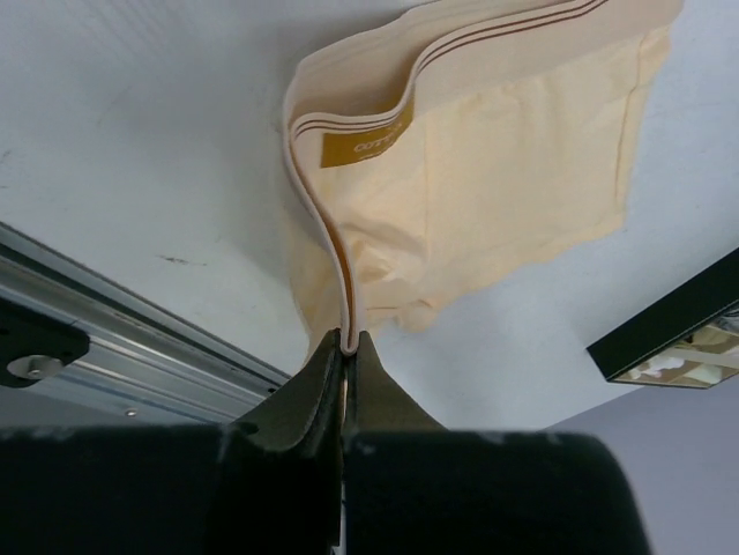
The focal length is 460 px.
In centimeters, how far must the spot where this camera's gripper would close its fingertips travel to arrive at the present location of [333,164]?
9.3

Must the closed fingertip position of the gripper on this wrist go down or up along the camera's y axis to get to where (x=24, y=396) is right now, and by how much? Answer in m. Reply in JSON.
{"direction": "down", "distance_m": 0.066}

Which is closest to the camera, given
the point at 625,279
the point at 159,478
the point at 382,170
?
the point at 159,478

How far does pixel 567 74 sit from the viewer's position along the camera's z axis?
23.8 cm

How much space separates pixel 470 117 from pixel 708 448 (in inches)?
32.99

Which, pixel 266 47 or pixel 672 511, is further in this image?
pixel 672 511

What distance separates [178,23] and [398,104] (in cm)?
9.3

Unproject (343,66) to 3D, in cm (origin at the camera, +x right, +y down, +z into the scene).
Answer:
(-1.0, -9.4, 19.8)

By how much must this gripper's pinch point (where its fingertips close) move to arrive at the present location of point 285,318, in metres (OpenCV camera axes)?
(-0.056, 0.010, 0.195)

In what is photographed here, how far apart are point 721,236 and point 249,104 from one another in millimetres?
457

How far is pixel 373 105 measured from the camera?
8.50 inches

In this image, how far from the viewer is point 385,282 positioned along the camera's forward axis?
311mm

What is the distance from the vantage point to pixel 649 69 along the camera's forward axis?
9.83 inches

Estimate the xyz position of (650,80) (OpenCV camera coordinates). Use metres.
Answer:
(0.162, -0.115, 0.256)

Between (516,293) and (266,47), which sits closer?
(266,47)

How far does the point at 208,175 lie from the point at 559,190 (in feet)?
0.75

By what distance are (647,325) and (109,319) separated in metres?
0.54

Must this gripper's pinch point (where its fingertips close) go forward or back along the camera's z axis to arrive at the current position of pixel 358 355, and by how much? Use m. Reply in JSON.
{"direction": "back", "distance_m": 0.034}

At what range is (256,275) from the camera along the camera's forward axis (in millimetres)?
297

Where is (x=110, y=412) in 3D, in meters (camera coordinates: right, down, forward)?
(-0.219, 0.110, 0.383)

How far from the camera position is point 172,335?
1.069ft

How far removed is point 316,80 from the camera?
0.651 ft

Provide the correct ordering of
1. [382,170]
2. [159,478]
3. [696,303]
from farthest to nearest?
[696,303] > [382,170] > [159,478]

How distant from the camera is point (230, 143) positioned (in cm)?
21.7

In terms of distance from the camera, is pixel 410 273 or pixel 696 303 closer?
pixel 410 273

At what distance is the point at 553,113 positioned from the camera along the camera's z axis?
0.842 ft

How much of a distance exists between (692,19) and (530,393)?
1.716ft
